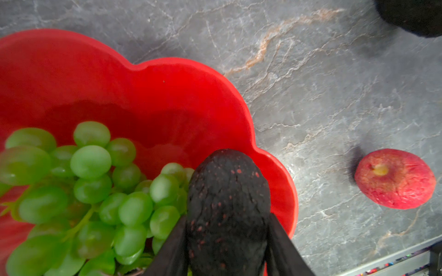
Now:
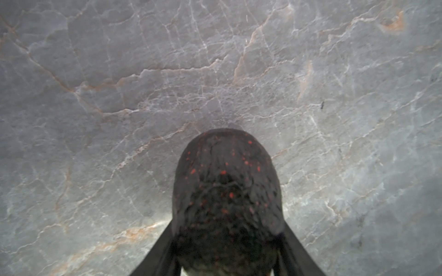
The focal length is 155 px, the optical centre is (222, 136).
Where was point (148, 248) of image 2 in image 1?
[331, 28]
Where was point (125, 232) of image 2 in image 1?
[319, 11]
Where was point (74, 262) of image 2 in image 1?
[284, 27]
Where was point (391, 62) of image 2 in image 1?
out of view
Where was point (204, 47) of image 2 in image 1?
out of view
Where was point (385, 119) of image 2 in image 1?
out of view
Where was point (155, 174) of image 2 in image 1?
out of view
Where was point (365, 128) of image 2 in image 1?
out of view
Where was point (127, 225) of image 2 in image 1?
[322, 6]
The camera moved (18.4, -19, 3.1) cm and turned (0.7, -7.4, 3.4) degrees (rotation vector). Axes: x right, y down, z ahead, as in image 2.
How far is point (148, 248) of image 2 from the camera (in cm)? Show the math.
Same point in image 1: (331, 28)
Lens distortion: small, but non-square pixels can throw off triangulation
Estimated depth ≈ 11.7 cm
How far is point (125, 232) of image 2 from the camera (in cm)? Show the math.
Same point in image 1: (319, 11)
Lens distortion: small, but non-square pixels can throw off triangulation
Estimated depth ≈ 11.4 cm
